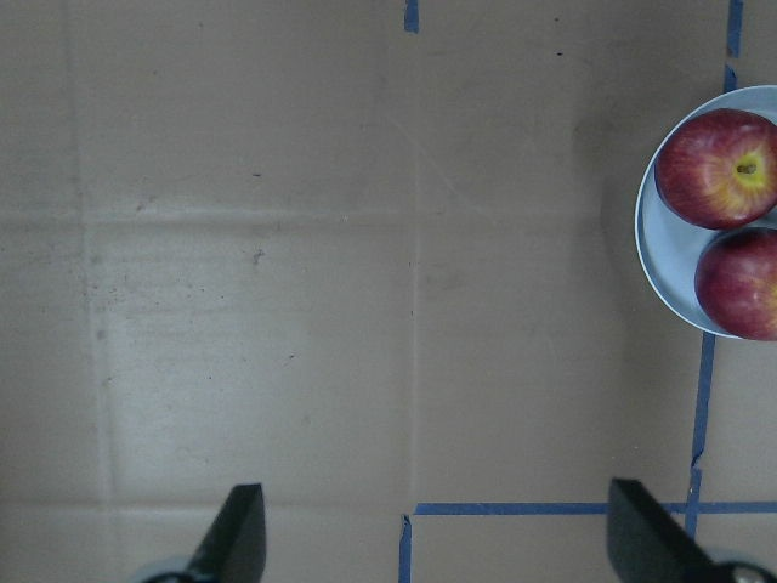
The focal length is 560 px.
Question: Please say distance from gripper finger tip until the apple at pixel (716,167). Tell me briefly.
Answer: Something like 12.1 in.

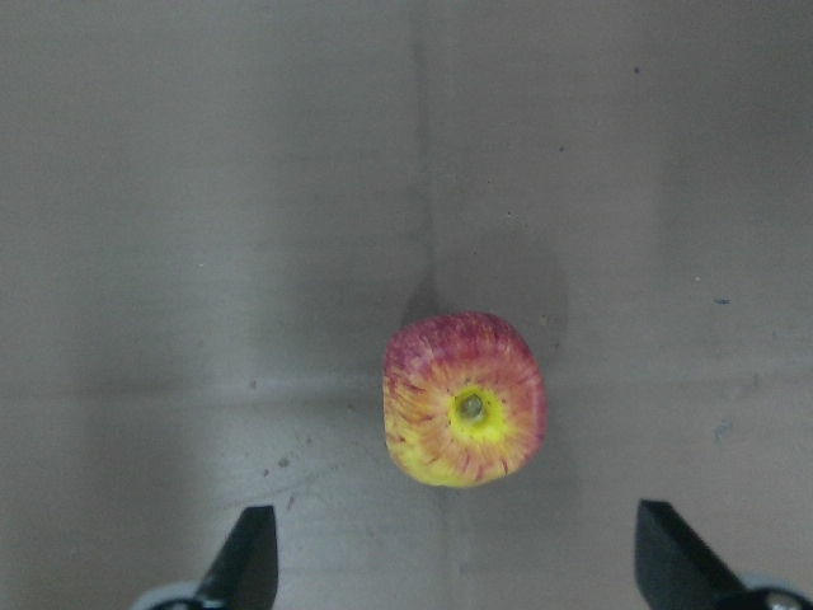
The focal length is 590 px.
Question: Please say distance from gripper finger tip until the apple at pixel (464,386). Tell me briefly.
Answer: Something like 2.6 in.

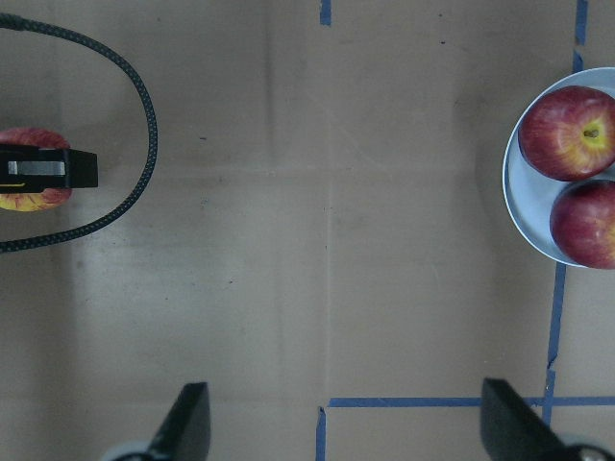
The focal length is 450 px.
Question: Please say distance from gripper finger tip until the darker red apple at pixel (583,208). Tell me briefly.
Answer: Something like 12.8 in.

